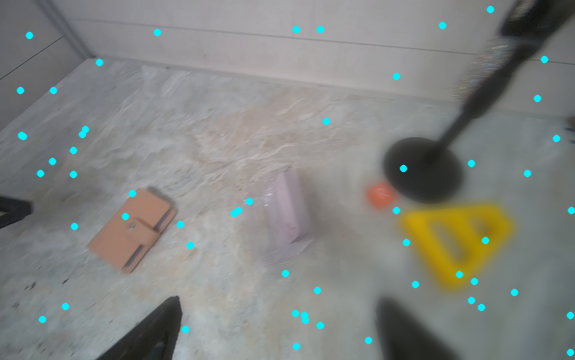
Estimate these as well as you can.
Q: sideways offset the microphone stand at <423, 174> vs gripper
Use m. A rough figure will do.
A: right: 0.24 metres
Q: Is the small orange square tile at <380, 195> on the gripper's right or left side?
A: right
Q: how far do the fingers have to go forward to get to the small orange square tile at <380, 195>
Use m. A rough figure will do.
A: 0.21 metres
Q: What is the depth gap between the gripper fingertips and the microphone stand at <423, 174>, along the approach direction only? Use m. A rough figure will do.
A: 0.23 metres
